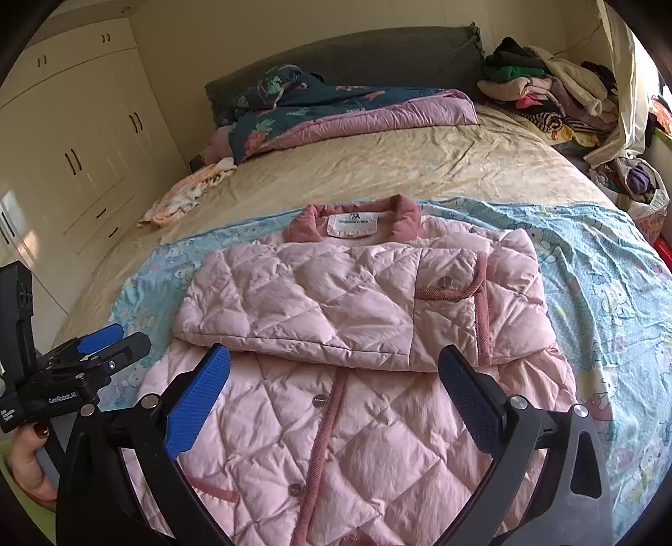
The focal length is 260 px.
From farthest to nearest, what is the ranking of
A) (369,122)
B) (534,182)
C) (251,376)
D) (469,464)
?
(369,122), (534,182), (251,376), (469,464)

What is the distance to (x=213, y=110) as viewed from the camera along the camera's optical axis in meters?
1.673

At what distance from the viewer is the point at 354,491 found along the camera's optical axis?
0.159m

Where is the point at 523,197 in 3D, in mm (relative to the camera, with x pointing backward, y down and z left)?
(-441, -174, -420)

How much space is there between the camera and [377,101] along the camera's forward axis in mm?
980

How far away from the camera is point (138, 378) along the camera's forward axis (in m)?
0.322

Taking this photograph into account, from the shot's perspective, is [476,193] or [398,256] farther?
[476,193]

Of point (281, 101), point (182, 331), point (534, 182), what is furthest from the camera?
point (281, 101)

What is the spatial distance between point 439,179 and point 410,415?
54.2 cm

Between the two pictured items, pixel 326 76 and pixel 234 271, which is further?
pixel 326 76

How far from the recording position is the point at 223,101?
1580 millimetres

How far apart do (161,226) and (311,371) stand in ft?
3.083

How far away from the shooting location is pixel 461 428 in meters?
0.179

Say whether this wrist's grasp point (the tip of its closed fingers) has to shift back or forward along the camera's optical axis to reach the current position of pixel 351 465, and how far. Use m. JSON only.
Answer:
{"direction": "forward", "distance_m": 0.050}

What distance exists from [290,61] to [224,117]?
2.159 ft

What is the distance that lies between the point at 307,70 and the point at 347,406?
1.984 metres

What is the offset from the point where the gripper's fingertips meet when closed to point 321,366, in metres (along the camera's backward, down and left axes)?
(-0.139, 0.062, 0.015)

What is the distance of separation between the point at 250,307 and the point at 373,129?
3.232 feet

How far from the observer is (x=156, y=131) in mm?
1847

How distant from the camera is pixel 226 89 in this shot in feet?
5.012

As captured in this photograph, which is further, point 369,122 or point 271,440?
point 369,122

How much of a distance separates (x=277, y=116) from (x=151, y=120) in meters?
1.885

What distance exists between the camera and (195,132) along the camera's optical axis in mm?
2018

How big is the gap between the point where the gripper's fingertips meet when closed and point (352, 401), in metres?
0.131

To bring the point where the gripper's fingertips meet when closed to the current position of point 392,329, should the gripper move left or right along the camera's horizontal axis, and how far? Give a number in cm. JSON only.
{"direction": "right", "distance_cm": 5.6}

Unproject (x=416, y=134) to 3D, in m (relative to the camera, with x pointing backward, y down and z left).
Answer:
(-0.857, -0.550, -0.319)

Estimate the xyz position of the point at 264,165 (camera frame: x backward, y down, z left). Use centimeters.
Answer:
(-101.0, -47.4, 30.1)
